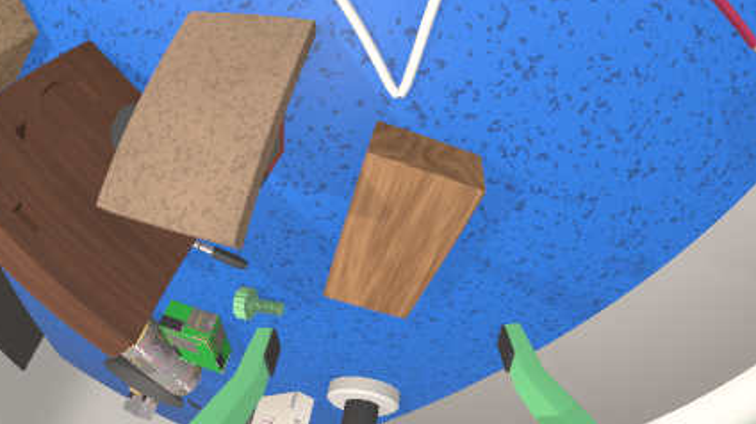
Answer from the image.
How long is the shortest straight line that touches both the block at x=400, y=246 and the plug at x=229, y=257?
approximately 7.3 cm
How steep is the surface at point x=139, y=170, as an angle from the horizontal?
approximately 58°
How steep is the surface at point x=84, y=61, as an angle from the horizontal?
approximately 90°
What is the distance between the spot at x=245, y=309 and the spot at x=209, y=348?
approximately 10.1 cm
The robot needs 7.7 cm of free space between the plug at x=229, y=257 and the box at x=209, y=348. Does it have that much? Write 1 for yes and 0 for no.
1
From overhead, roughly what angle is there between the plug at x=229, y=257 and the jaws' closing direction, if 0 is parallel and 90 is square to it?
approximately 24°
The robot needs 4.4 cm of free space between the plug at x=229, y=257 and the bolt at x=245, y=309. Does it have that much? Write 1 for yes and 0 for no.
0
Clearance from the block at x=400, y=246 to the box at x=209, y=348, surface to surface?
approximately 17.9 cm
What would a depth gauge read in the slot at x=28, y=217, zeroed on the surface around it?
approximately 0.6 cm
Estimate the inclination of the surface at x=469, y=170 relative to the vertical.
approximately 0°
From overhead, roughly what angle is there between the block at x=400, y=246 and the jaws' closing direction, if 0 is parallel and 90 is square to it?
approximately 72°
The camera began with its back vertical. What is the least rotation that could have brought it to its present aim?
approximately 49°
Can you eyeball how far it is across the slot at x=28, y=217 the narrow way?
approximately 0.7 cm
